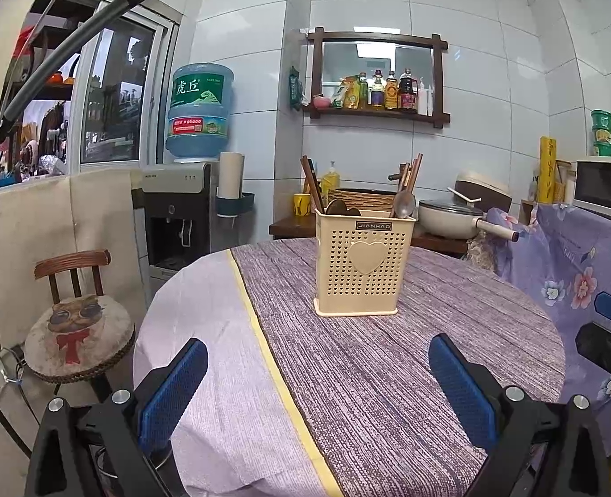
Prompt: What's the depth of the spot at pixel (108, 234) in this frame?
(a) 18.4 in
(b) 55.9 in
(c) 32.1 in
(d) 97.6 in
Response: (c)

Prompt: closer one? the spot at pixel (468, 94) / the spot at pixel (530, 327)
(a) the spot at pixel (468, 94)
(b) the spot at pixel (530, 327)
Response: (b)

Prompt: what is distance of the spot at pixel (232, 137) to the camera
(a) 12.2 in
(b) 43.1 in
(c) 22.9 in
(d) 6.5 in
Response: (b)

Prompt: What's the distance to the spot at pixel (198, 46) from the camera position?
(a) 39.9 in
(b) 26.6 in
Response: (a)

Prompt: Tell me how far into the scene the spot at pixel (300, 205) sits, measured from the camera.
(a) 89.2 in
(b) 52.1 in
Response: (b)

